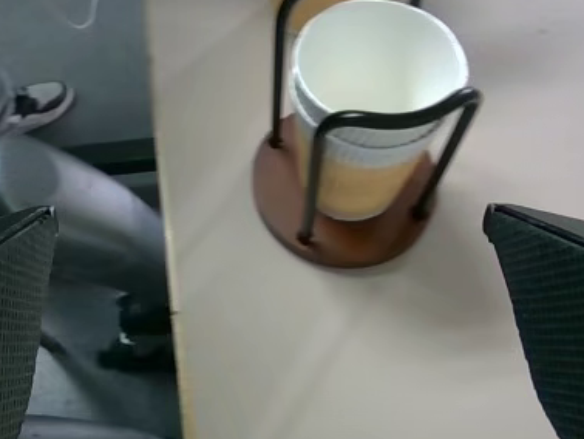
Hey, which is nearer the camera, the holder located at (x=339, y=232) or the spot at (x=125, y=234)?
the holder located at (x=339, y=232)
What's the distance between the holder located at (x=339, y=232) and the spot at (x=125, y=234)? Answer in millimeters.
about 275 millimeters
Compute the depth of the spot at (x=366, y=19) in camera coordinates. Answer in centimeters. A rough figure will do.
about 27 centimeters
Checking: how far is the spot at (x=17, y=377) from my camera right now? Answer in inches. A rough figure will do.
about 3 inches
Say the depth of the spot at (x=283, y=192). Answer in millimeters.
about 350 millimeters
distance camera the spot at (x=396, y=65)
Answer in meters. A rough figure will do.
about 0.29 meters
